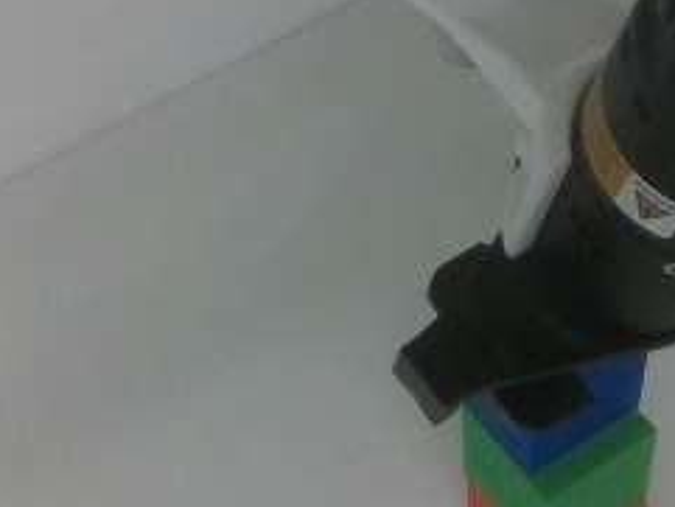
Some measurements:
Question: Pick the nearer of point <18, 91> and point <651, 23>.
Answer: Point <651, 23>, I think.

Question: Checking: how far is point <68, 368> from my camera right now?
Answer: 61.2 centimeters, roughly.

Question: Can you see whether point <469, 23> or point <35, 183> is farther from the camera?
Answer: The farther one is point <35, 183>.

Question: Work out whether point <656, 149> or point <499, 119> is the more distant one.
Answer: I'd go with point <499, 119>.

